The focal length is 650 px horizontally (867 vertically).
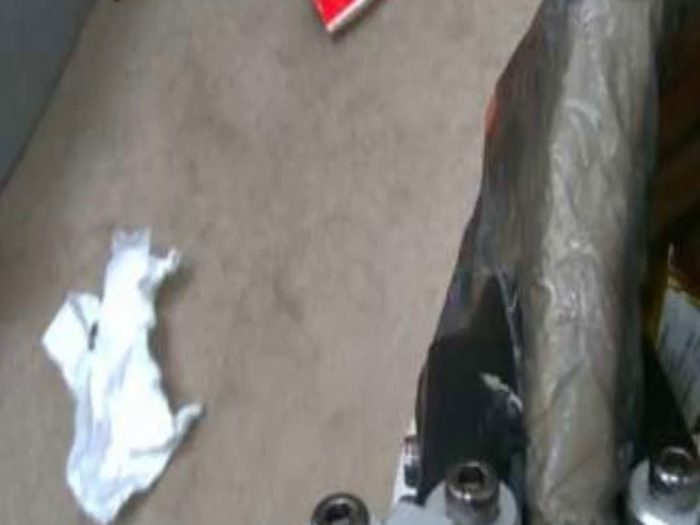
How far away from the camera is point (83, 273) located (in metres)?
0.658

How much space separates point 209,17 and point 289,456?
0.458 m

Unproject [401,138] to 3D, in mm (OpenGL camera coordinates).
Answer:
(54, 94, -669)

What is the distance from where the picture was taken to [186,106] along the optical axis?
0.748 m

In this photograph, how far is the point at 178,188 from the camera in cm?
69.1

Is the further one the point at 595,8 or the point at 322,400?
the point at 322,400

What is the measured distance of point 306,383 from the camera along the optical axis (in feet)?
1.817

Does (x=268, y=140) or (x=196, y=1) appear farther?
(x=196, y=1)

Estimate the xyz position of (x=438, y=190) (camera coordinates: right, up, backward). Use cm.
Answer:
(8.7, 5.2, -62.9)

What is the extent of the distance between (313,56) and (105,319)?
0.313 metres

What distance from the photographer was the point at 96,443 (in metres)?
0.543

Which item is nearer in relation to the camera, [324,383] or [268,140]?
[324,383]

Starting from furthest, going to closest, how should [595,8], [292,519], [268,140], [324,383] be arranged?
[268,140] → [324,383] → [292,519] → [595,8]

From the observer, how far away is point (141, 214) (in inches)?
26.86

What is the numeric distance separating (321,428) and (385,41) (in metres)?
0.364

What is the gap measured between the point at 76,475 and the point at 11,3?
39.3cm

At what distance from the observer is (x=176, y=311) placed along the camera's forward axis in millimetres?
616

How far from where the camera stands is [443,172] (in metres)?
0.639

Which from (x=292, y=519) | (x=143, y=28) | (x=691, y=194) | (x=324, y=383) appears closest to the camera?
(x=691, y=194)

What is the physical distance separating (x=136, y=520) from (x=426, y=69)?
0.439m

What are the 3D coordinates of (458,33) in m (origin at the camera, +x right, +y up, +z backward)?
(0.123, 0.192, -0.733)

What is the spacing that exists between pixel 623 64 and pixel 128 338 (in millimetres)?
540

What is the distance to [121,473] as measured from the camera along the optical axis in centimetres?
53.0
